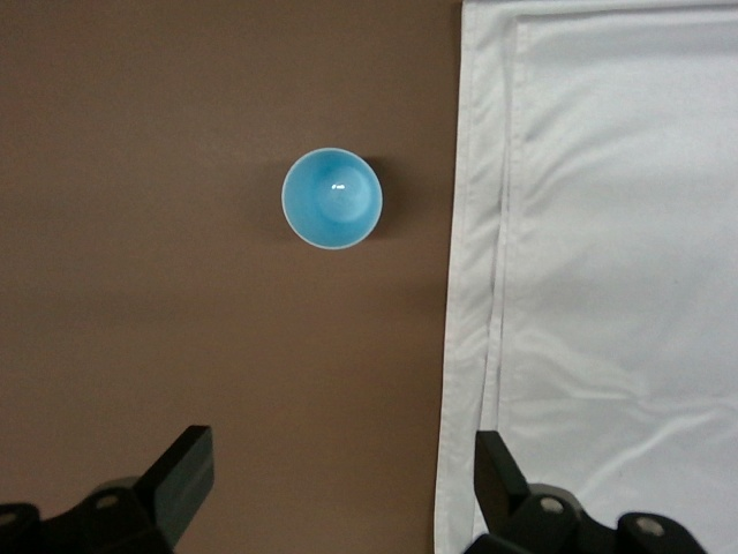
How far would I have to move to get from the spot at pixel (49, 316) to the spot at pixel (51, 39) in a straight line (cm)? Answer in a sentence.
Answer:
The real-world distance between the spot at pixel (49, 316) and the spot at pixel (51, 39) is approximately 26.6 cm.
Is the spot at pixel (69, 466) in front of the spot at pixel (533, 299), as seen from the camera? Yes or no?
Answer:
No
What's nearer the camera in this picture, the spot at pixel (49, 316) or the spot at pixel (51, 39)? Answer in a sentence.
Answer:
In the depth comparison of the spot at pixel (49, 316) and the spot at pixel (51, 39), the closer one is the spot at pixel (51, 39).
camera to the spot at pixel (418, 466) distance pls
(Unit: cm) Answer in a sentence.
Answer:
The spot at pixel (418, 466) lies at roughly 48.3 cm from the camera.
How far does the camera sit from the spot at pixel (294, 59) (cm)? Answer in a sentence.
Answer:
Relative to the camera, the spot at pixel (294, 59) sits at a depth of 39.5 cm.
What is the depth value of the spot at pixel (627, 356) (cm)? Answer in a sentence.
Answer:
The range from the camera to the spot at pixel (627, 356) is 44.3 cm.
